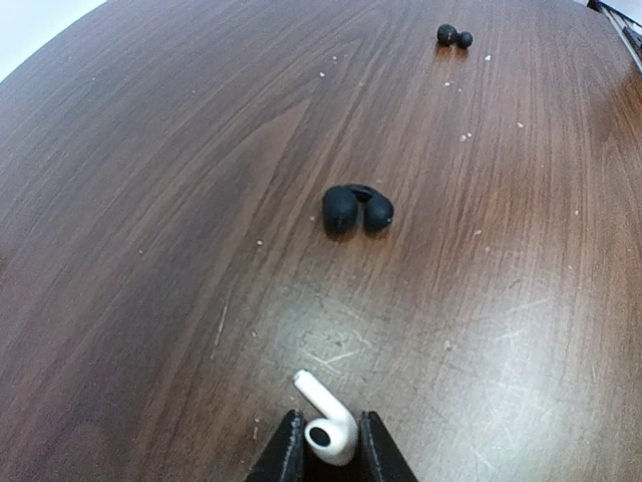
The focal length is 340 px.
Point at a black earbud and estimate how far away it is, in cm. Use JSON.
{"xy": [342, 200], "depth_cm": 12.0}
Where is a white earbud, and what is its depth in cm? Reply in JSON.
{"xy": [331, 436], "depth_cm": 8.8}
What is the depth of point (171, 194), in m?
0.141
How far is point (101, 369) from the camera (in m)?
0.103
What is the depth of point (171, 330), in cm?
11.1
